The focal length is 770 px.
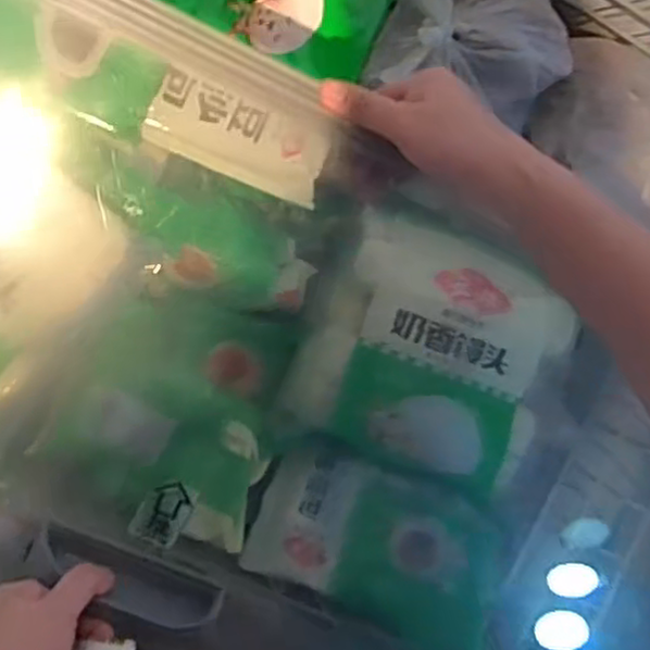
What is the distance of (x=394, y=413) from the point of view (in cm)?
77.8

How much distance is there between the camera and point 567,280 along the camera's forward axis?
471mm

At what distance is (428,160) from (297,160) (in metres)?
0.28

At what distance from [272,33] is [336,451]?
0.44m

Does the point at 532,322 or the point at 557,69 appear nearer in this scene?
the point at 557,69

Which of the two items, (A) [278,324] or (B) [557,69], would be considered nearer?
(B) [557,69]

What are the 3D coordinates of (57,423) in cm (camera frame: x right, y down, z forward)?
(-24.6, 9.0, 69.3)

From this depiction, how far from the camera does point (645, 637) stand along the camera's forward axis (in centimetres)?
81.2

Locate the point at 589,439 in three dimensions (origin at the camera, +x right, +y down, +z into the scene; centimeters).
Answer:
(25.2, 10.5, 84.3)

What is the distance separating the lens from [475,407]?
0.81 metres

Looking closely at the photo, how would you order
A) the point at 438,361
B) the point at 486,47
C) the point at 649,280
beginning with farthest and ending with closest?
the point at 438,361
the point at 486,47
the point at 649,280

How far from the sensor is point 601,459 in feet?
2.74

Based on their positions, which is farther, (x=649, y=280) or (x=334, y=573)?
(x=334, y=573)

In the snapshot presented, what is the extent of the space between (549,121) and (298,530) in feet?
1.52

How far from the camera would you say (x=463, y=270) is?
80.3 centimetres

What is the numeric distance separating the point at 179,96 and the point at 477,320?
35.9 centimetres

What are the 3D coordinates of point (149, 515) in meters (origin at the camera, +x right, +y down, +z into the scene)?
(-0.122, 0.127, 0.535)

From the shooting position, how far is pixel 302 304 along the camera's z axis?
2.681ft

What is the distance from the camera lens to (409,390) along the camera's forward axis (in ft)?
2.60

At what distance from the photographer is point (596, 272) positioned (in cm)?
45.2

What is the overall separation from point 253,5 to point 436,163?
0.33m

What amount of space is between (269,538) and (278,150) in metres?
0.38

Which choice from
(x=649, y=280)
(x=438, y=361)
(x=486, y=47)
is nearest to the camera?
(x=649, y=280)
